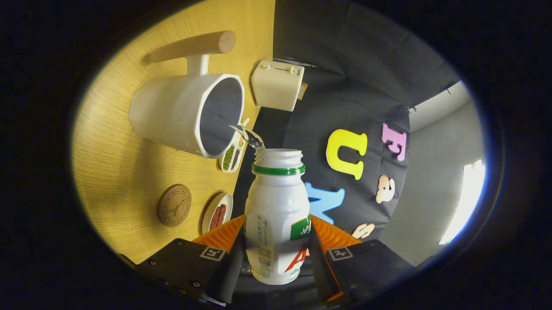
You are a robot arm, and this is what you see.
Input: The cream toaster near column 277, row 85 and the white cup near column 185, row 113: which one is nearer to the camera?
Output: the white cup
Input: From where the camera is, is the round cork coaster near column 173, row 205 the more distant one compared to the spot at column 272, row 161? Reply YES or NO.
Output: YES
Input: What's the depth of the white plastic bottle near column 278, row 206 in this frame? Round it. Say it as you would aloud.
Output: nine centimetres
